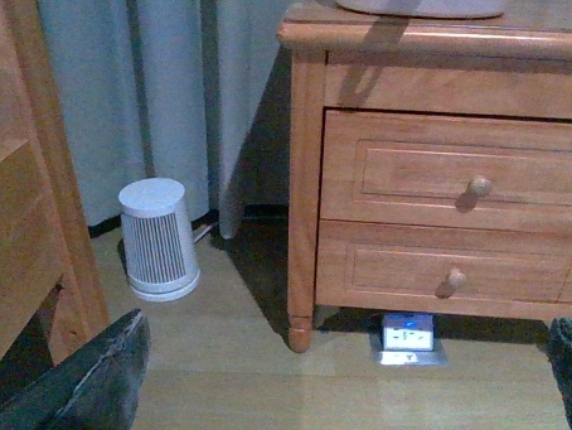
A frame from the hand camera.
Query: Find the wood floor and give the pixel. Not visible? Then just say 'unknown'.
Result: <280, 423>
Query: Find the heater. Give the pixel, then the depth in cm. Not visible? Then just say 'unknown'.
Result: <159, 238>, 86.2 cm
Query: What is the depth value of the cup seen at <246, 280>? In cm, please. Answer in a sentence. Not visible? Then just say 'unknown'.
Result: unknown
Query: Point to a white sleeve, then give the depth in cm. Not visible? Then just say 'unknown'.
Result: unknown
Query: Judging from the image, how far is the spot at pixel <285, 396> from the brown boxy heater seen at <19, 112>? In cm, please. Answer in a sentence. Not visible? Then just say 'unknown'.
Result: unknown
